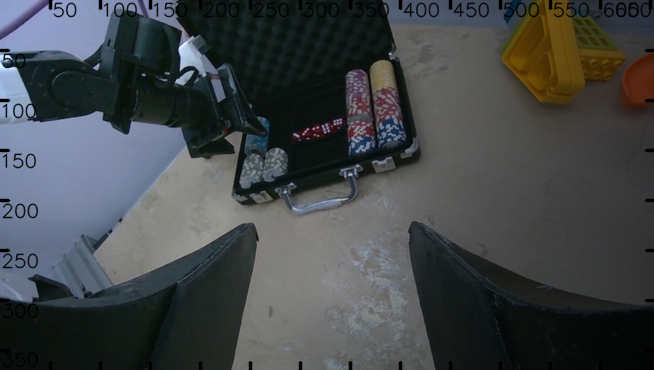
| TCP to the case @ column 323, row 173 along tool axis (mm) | 263 |
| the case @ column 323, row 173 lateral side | left |
